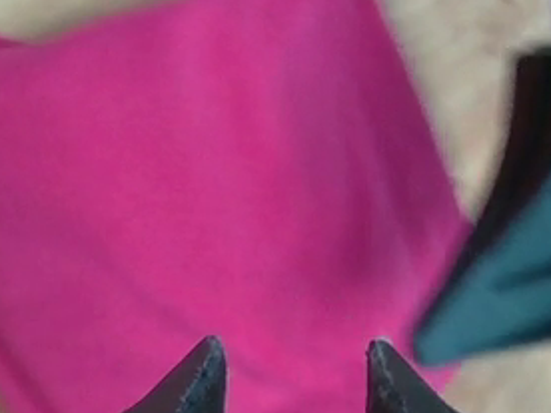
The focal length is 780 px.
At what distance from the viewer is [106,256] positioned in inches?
10.09

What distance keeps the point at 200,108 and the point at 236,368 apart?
9.6 cm

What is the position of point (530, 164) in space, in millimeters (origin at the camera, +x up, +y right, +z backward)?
(14, 89, -270)

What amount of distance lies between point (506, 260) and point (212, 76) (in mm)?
125

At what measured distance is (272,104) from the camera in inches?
12.30

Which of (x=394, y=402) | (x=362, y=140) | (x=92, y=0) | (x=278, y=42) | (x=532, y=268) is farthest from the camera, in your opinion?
(x=362, y=140)

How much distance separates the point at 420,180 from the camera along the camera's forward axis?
1.200 ft

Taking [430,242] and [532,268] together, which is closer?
[532,268]

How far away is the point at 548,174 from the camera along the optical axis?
0.258 m

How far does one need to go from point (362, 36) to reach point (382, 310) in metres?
0.124

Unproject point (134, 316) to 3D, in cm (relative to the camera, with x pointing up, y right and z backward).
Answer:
(-3.7, -4.7, -25.8)

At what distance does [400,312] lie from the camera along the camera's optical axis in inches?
13.36

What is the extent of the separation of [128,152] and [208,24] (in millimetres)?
60

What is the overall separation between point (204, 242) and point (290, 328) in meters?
0.050

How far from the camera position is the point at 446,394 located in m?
0.405

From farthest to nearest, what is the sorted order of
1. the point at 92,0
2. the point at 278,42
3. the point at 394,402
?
the point at 278,42
the point at 92,0
the point at 394,402

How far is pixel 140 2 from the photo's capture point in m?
0.307

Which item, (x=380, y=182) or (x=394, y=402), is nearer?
(x=394, y=402)

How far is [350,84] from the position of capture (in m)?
0.346

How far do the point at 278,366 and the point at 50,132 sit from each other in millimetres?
121

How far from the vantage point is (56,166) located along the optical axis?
0.248 m

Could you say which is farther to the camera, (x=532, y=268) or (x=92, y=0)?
(x=92, y=0)

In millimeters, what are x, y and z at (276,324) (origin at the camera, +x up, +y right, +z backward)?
(-46, 0, -300)
